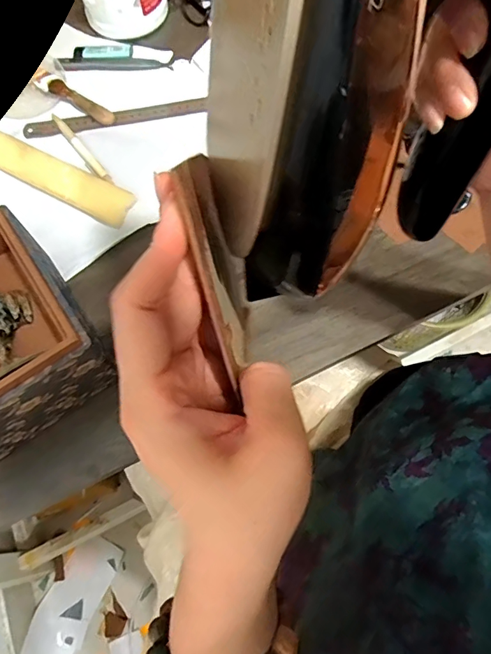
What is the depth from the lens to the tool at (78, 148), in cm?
52.7
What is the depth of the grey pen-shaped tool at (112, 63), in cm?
58.9
